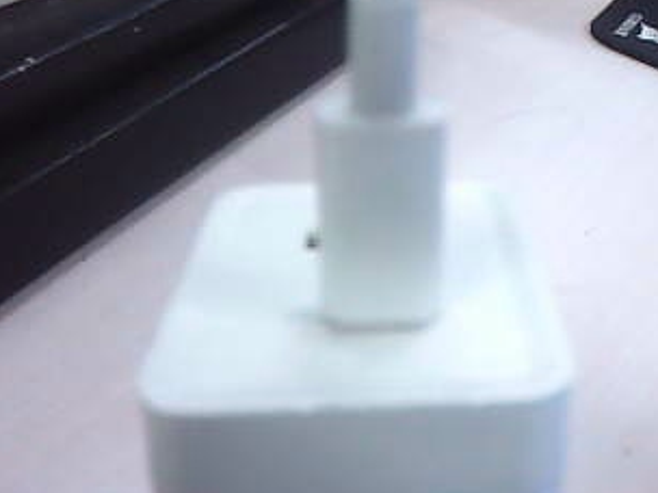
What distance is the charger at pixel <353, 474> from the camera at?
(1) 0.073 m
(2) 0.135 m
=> (1) 0.073 m
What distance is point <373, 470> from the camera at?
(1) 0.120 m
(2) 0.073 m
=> (2) 0.073 m
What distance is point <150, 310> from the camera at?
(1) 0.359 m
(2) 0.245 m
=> (2) 0.245 m
